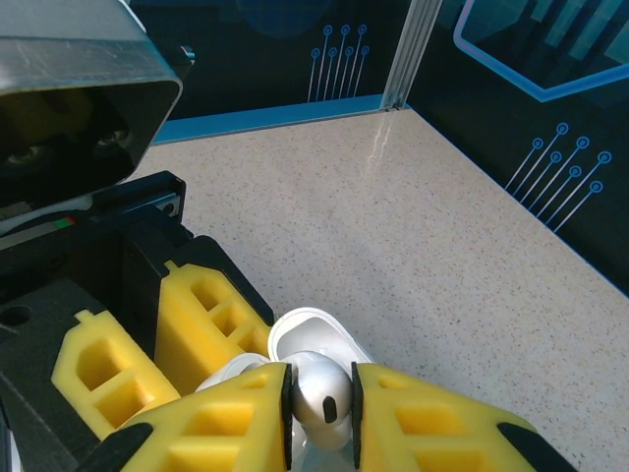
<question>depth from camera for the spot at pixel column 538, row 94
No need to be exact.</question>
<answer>60 centimetres</answer>
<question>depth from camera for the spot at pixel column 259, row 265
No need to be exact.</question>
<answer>47 centimetres</answer>
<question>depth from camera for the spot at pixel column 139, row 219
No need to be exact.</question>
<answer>12 centimetres</answer>
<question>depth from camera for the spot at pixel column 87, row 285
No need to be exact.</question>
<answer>12 centimetres</answer>
